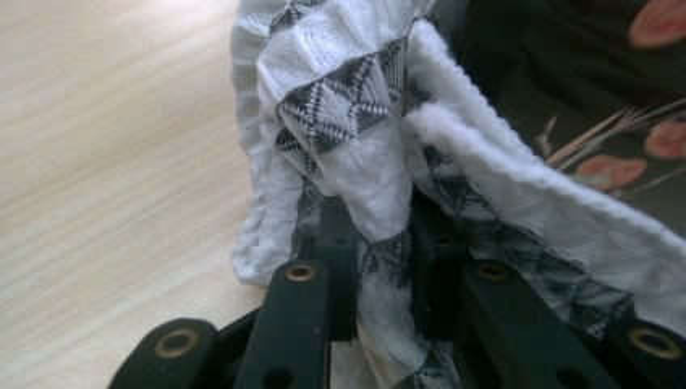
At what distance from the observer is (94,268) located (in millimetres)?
130

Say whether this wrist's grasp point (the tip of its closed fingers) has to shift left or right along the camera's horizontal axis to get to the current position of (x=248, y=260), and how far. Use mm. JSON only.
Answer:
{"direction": "left", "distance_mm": 39}

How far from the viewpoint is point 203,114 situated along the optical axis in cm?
16.3

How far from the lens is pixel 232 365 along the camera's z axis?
0.06 metres

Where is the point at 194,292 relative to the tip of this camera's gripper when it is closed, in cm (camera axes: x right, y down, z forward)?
(-6.6, 2.9, 1.9)

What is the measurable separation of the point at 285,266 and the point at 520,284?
45 millimetres

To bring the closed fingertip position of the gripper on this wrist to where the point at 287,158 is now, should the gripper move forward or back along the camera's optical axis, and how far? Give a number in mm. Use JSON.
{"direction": "back", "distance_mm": 20}

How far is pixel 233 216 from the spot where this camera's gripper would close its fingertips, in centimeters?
6.4

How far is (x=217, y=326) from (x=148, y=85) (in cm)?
11.5

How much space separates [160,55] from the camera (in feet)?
0.56

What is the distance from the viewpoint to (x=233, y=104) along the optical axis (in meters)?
0.17

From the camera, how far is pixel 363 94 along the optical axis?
7.4cm

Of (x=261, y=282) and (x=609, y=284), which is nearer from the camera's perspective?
(x=609, y=284)

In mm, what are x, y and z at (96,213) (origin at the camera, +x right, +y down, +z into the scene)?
(-97, 7, 137)

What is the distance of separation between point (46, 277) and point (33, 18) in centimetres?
12.9

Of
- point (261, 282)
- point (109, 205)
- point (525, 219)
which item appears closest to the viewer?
point (525, 219)

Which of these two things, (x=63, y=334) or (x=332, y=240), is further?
(x=63, y=334)

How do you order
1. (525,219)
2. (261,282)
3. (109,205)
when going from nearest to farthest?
(525,219) < (261,282) < (109,205)

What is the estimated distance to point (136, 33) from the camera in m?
0.17

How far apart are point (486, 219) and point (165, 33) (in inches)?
7.13

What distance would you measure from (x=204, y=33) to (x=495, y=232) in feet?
0.57

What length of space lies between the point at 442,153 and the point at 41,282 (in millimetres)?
145

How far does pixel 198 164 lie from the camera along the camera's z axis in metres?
0.15

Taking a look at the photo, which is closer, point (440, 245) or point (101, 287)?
point (440, 245)

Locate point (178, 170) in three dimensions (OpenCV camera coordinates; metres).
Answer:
(-0.070, -0.010, 0.150)

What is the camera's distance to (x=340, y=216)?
83 mm

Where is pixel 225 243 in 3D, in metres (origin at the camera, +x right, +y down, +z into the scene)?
(-0.047, 0.020, 0.141)
